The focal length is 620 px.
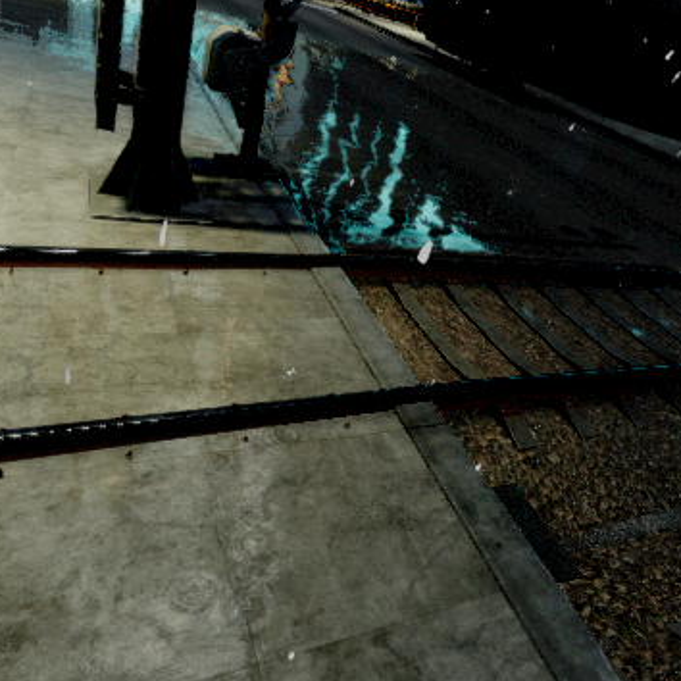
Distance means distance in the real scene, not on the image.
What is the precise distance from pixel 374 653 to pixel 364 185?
300 inches

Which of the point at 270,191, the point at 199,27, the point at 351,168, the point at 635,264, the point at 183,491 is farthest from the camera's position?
the point at 199,27

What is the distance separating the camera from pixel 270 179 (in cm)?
791

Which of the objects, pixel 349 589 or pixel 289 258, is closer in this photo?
pixel 349 589

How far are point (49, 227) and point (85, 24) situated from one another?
11206 mm

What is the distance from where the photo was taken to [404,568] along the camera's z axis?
334cm

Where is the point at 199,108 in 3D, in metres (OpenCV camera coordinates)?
(-2.28, -3.86, 10.26)

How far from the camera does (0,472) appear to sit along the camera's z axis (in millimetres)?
3437

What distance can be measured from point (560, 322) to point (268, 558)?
443 centimetres

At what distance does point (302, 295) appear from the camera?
5.58 meters

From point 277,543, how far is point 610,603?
6.29 feet

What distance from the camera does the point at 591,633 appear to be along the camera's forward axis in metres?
3.15

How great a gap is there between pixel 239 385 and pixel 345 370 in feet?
2.60

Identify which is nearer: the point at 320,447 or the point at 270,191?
the point at 320,447

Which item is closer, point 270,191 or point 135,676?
point 135,676

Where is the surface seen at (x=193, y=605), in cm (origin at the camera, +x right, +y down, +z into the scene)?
(-60, 112, 303)

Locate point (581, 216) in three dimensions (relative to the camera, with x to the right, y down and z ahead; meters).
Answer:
(4.55, -2.34, 10.84)

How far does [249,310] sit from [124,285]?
961mm

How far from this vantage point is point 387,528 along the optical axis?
3.55 metres

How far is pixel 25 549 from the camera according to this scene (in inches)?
124

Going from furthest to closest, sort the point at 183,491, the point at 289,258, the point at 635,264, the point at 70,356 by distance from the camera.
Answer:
the point at 635,264 > the point at 289,258 > the point at 70,356 > the point at 183,491

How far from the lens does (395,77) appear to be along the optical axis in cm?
2120

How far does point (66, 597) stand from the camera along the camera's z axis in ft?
9.81
